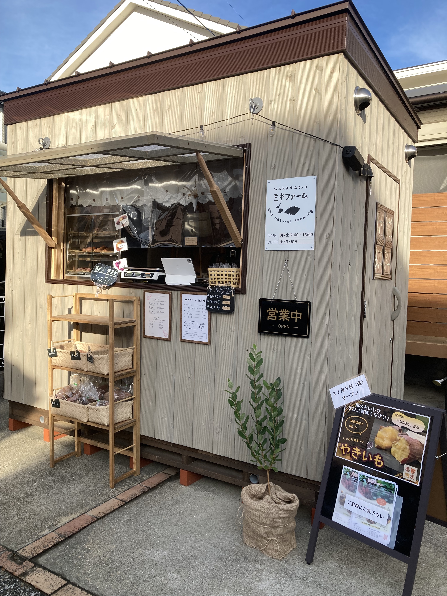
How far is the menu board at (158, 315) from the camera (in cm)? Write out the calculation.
Edge pixels: (157, 290), (157, 339)
True size ≈ 32.5 cm
Size in the image = 339 − 290 = 49 px
Focal length ≈ 480 px
Distance from the camera = focal length × true size / size in the image = 480 × 32.5 / 49 = 318.4 cm
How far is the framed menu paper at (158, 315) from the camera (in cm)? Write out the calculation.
Edge pixels: (158, 290), (157, 339)
True size ≈ 32.6 cm
Size in the image = √((158 − 157)² + (339 − 290)²) = 49 px
Distance from the camera = focal length × true size / size in the image = 480 × 32.6 / 49 = 319.3 cm
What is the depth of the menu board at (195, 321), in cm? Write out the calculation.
Edge pixels: (195, 294), (194, 342)
True size ≈ 30.2 cm
Size in the image = √((195 − 194)² + (342 − 294)²) = 48 px
Distance from the camera = focal length × true size / size in the image = 480 × 30.2 / 48 = 302.0 cm
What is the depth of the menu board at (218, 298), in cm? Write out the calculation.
Edge pixels: (206, 298), (234, 298)
True size ≈ 16.8 cm
Size in the image = 234 − 206 = 28 px
Distance from the camera = focal length × true size / size in the image = 480 × 16.8 / 28 = 288.0 cm
